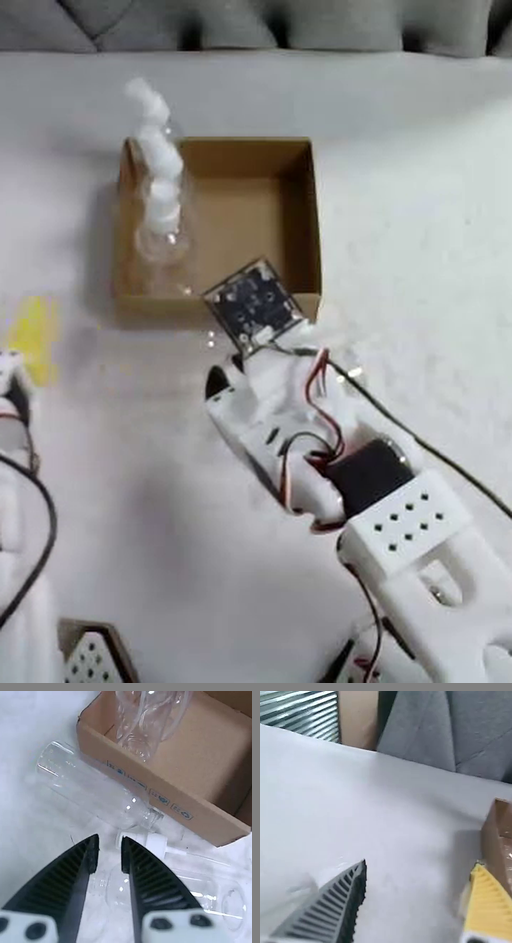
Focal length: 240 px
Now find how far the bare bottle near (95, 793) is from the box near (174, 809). Approx. 7.8 cm
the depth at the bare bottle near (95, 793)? Approx. 23.1 cm
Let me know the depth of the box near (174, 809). Approx. 20.1 cm
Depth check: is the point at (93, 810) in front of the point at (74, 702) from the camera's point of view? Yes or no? Yes
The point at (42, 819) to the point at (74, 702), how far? Approx. 14.0 cm
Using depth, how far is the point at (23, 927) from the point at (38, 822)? Approx. 15.8 cm
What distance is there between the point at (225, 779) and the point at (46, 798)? Approx. 17.6 cm
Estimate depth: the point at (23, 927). Approx. 7.1 cm
